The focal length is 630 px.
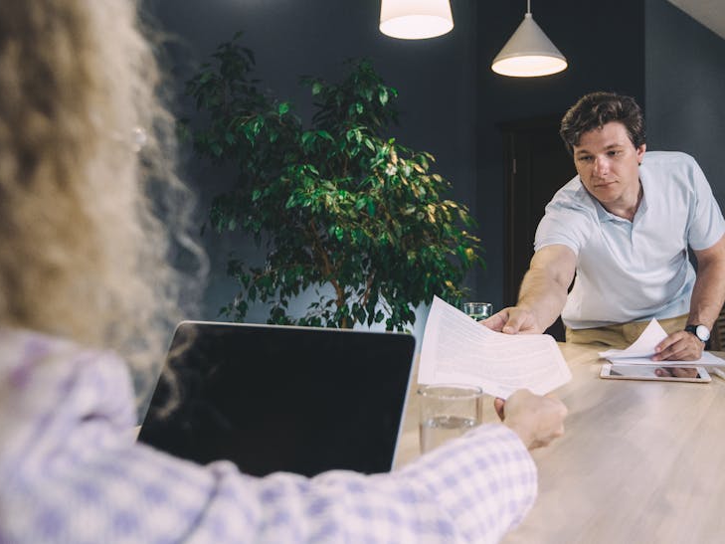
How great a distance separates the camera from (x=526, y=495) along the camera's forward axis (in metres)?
0.59

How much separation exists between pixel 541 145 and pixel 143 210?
481 cm

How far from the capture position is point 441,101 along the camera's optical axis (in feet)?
16.3

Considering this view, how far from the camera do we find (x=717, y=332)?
12.5ft

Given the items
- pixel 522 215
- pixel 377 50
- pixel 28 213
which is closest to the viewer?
pixel 28 213

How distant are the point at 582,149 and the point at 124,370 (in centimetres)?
207

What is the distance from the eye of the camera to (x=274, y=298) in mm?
3561

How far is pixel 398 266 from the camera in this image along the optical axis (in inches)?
122

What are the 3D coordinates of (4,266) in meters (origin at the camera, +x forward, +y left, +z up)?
(0.42, 0.24, 0.00)

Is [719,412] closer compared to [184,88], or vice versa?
[719,412]

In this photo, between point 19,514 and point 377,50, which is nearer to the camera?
point 19,514

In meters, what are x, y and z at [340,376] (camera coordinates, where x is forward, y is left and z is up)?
(0.78, 0.03, -0.13)

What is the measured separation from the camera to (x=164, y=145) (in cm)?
280

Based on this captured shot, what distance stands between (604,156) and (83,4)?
2.02m

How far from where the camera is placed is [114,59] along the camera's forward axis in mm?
473

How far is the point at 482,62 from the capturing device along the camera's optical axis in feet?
17.5

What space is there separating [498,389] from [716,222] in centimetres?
169

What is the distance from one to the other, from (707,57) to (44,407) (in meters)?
6.84

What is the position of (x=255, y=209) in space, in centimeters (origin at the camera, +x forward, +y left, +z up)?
(303, 51, 30)

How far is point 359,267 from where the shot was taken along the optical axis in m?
3.05

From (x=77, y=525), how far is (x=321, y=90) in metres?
2.92

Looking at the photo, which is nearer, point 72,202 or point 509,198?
point 72,202

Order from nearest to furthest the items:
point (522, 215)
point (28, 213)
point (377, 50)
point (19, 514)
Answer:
1. point (19, 514)
2. point (28, 213)
3. point (377, 50)
4. point (522, 215)
